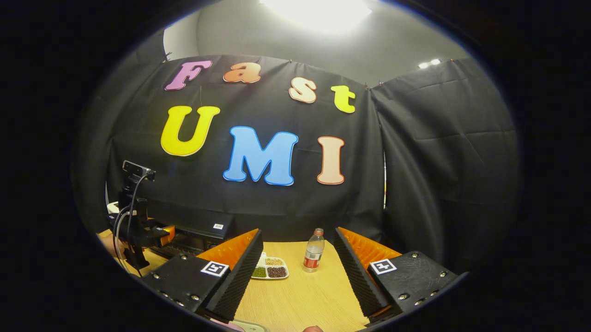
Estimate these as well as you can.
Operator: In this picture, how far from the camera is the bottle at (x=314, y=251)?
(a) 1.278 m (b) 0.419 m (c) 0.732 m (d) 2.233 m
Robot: (b)
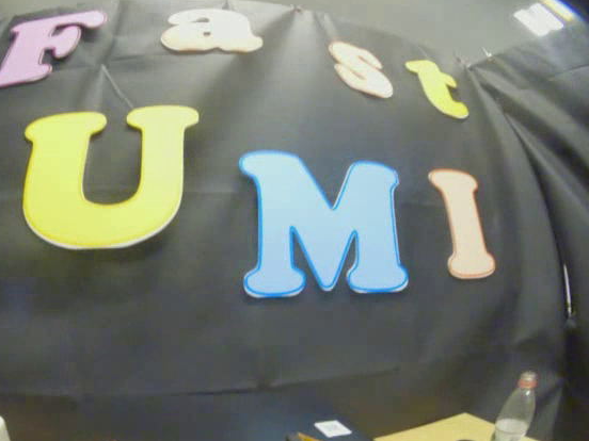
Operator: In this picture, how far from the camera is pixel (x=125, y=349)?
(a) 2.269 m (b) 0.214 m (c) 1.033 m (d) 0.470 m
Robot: (d)
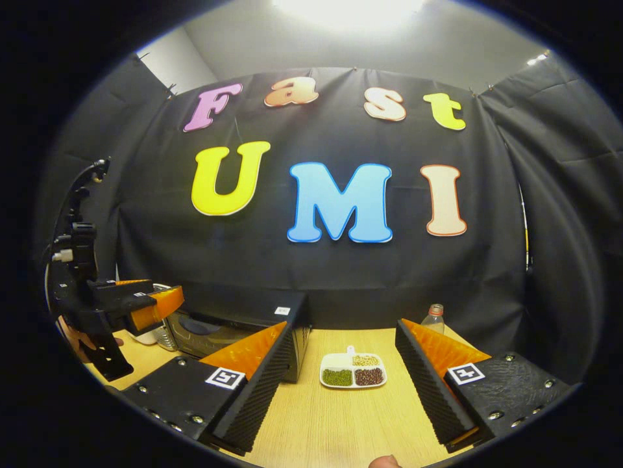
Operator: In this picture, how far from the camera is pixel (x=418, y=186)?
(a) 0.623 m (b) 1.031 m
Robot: (a)
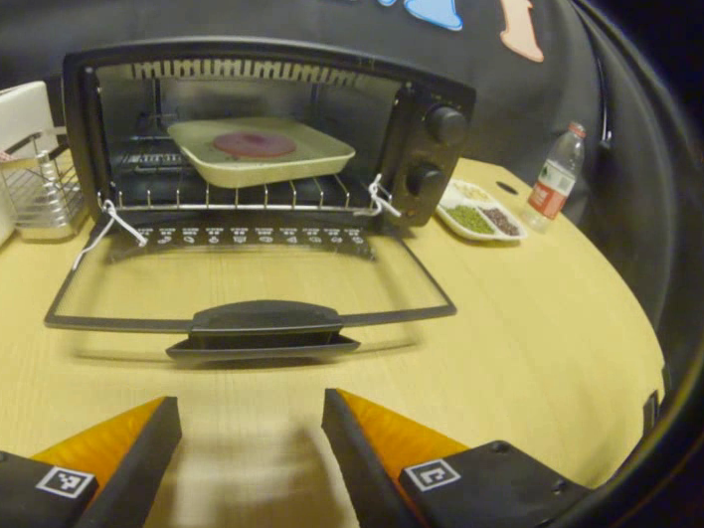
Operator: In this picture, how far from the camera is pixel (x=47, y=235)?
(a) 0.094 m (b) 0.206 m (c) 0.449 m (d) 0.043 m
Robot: (b)
